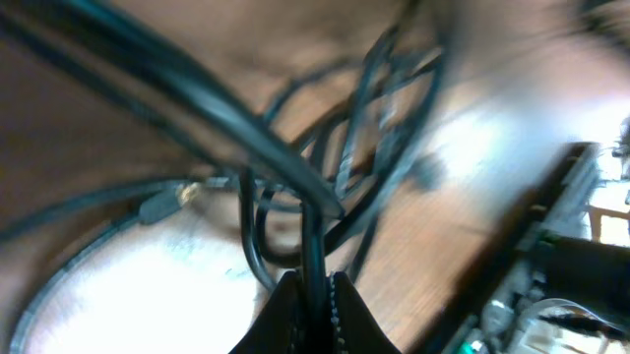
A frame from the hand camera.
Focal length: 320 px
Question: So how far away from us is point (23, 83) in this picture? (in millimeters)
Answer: I'd say 127 millimeters.

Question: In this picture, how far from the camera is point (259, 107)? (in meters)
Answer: It's 0.182 meters away.

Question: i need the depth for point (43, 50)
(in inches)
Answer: Its depth is about 5.1 inches.

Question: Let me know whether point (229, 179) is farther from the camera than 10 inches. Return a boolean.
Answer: False

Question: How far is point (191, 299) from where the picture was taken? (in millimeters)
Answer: Somewhere near 162 millimeters.

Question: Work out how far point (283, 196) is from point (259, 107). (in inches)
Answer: 2.1 inches or so.

